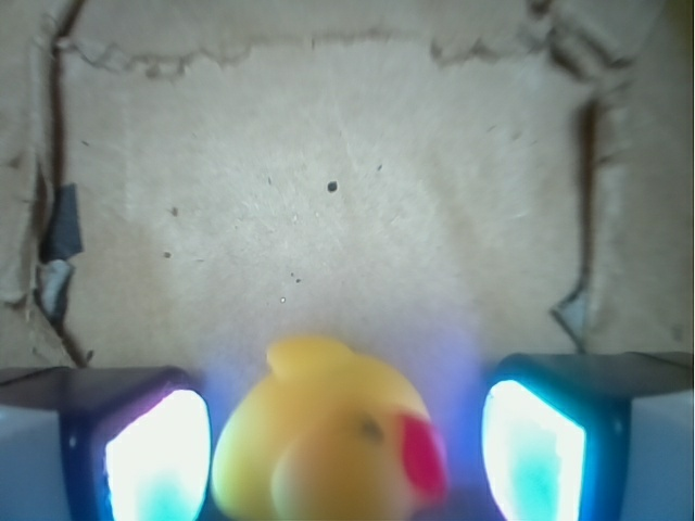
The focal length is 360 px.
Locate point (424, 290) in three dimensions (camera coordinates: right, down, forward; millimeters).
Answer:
(17, 4, 65)

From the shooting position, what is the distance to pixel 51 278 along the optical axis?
0.063 meters

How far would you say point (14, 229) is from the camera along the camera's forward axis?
0.207 feet

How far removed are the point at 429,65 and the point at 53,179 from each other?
78 millimetres

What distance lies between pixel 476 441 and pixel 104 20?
0.114m

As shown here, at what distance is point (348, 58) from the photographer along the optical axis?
0.234 ft

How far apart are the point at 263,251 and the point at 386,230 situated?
0.076 feet

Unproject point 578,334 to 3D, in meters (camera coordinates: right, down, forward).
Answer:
(0.046, 0.013, 0.063)

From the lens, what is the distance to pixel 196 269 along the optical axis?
6.5 centimetres

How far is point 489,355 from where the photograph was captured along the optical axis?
6.4cm

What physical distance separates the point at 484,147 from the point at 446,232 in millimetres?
19

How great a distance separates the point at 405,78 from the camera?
0.071 meters

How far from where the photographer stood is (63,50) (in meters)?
0.070

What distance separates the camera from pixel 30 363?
0.200 ft

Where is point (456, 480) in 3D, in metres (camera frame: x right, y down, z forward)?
(0.022, 0.038, 0.061)

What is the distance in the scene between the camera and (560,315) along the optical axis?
0.064 meters

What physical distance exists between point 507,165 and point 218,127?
0.057m
